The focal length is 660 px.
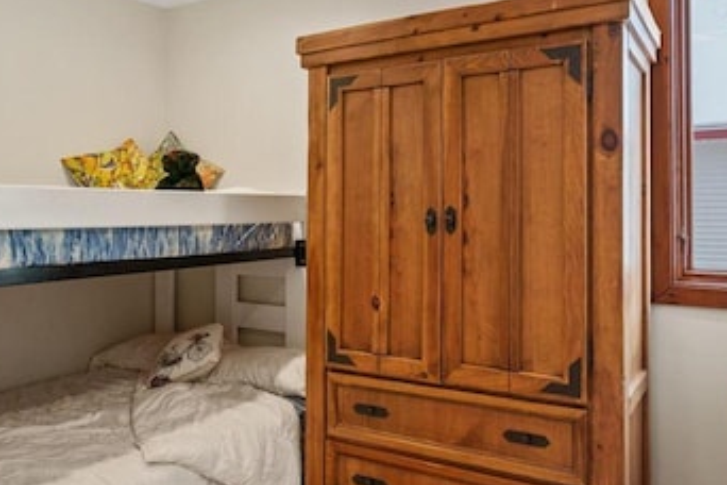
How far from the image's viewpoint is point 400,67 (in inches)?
83.8

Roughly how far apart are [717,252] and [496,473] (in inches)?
43.4

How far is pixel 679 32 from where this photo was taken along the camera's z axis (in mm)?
2308

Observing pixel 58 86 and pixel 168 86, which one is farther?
pixel 168 86

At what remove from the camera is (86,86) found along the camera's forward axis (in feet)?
10.3

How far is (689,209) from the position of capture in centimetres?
236

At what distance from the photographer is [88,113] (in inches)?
124

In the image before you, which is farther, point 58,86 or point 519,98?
point 58,86

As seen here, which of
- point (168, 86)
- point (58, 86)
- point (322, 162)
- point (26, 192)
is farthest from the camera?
point (168, 86)

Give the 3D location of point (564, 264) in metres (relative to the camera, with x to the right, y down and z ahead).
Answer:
(0.57, 0.06, 1.90)

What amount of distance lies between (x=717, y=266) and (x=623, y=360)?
0.75 metres

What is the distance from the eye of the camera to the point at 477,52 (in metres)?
2.00

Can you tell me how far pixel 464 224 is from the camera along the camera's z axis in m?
2.04

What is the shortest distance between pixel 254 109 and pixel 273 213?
0.78 meters

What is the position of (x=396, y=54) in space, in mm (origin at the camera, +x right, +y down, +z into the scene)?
(106, -615, 2124)

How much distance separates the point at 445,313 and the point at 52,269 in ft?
3.88

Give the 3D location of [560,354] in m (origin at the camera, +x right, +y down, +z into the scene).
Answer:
(0.55, 0.31, 1.92)

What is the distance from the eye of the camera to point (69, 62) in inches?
120

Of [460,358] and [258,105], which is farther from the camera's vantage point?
[258,105]

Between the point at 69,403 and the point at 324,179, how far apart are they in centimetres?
135

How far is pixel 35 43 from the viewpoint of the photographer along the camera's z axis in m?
2.91

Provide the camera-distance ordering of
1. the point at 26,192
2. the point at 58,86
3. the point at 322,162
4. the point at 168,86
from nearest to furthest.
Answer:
the point at 26,192 < the point at 322,162 < the point at 58,86 < the point at 168,86

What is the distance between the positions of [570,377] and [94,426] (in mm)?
1588
